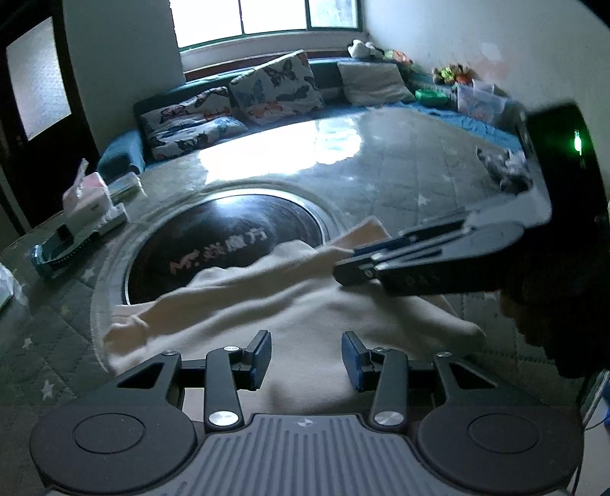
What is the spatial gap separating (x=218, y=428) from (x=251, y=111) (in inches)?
78.74

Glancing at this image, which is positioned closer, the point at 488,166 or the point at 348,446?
the point at 348,446

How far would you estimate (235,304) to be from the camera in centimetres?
22.5

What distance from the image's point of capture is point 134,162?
1.085m

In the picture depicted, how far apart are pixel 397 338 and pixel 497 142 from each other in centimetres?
179.7

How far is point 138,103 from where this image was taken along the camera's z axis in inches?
56.78

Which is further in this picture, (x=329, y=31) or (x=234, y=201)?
(x=329, y=31)

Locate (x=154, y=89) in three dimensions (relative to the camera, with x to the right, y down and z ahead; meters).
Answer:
(-1.071, -1.257, 1.479)

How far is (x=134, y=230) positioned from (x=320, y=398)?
0.346 metres

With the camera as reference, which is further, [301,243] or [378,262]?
[301,243]

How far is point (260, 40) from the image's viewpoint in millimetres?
2018

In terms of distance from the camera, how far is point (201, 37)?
6.121 feet

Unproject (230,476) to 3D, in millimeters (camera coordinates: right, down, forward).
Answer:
(-14, 39, 42)

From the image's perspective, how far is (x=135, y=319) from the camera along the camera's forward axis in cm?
20.6

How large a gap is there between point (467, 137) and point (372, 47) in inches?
85.98

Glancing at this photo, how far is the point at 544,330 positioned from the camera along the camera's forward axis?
0.123 metres

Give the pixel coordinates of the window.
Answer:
(266, 16)

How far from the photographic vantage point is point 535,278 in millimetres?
110

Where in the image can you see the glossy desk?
[324,140]
